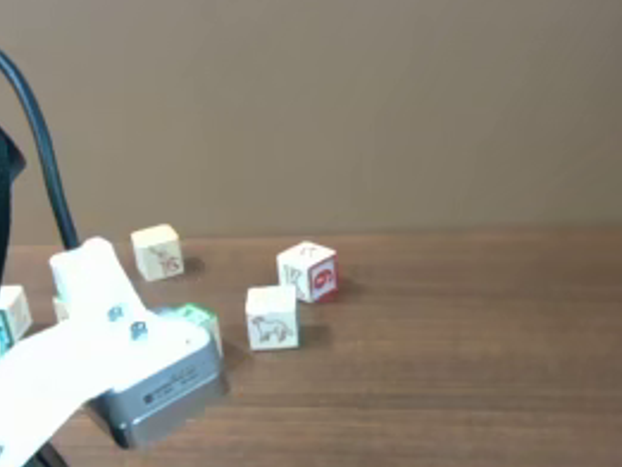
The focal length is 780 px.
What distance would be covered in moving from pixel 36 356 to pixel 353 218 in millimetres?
420

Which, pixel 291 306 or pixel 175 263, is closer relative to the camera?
pixel 291 306

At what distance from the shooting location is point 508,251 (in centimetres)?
58.7

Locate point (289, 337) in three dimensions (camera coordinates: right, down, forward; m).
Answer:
(-0.013, 0.065, 0.482)

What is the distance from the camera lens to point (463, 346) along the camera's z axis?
473 millimetres

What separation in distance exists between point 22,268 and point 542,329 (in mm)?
409

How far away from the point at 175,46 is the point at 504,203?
29.0cm

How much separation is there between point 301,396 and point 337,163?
245 millimetres

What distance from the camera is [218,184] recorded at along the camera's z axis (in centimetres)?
64.5

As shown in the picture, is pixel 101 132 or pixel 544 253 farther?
pixel 101 132

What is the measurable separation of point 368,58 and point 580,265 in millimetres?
220

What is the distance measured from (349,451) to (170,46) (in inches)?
13.98

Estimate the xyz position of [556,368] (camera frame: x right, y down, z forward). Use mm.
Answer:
(142, 78, 444)

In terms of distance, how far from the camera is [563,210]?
629 mm

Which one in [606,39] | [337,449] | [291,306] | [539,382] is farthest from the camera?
[606,39]

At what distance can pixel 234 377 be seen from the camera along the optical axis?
461 millimetres

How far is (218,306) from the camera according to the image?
54.7cm

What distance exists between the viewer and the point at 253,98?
613 mm

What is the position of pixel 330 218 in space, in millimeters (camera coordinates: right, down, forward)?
(16, -13, 650)

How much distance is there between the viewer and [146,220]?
664 mm

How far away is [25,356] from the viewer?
253 mm

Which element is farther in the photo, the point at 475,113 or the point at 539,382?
the point at 475,113

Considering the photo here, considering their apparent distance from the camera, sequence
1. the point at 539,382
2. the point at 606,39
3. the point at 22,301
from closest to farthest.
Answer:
the point at 539,382
the point at 22,301
the point at 606,39
